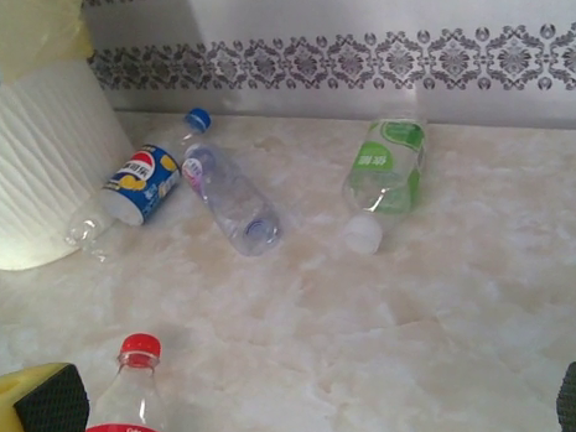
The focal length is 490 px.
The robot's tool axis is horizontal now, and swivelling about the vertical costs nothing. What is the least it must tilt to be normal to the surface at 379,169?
78°

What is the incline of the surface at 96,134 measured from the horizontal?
86°

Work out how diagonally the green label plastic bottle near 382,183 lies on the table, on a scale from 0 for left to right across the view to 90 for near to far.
64°

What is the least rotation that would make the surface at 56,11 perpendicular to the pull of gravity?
70°

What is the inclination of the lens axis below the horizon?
41°

